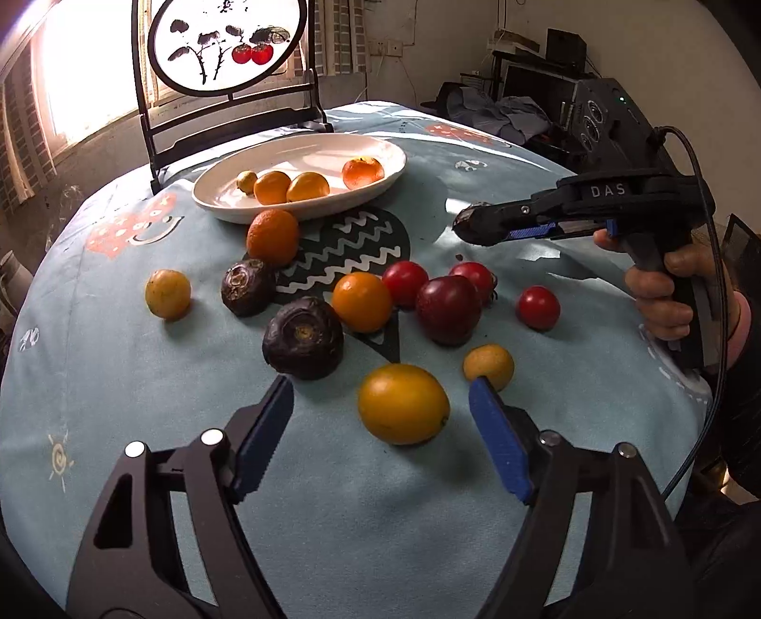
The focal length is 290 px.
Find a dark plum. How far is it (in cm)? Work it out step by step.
Pixel: (448, 310)
Edge pixels: (434, 278), (465, 342)
Size in pixels = sqrt((465 - 434)**2 + (342 - 278)**2) = 71 px
Real size ~ 4.2 cm
Distance = focal length * real size / size in pixels = 290 * 4.2 / 71 = 17.2 cm
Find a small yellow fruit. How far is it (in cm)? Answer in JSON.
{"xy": [488, 366], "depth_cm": 14.3}
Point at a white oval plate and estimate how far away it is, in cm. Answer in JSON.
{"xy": [380, 183], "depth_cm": 25.2}
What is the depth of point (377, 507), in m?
0.11
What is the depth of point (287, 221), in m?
0.21
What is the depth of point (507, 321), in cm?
18.8
